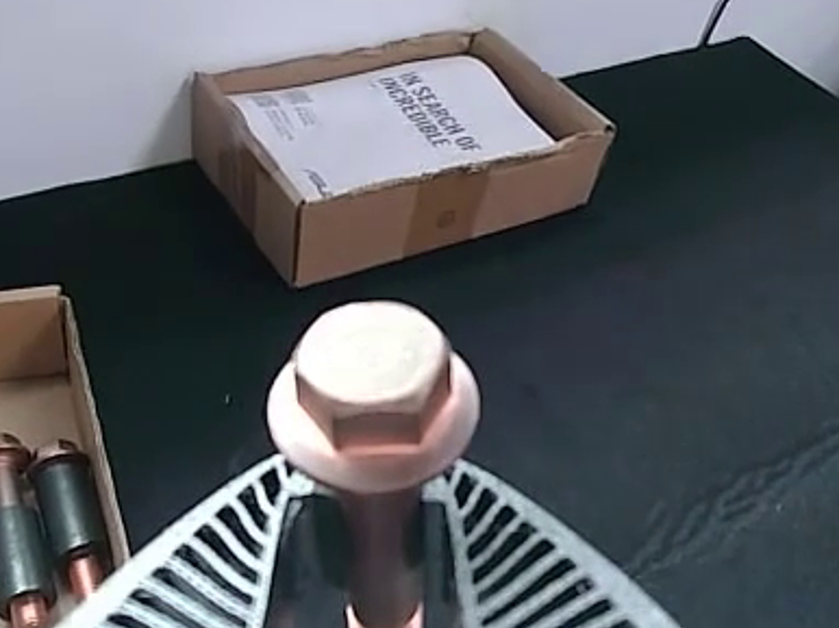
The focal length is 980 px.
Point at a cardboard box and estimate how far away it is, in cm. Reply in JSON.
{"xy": [333, 237], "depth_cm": 45.1}
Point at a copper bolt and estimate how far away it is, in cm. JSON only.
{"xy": [372, 403], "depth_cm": 10.2}
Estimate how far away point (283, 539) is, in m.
0.11
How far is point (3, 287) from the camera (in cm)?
41.0
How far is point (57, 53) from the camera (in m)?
0.45
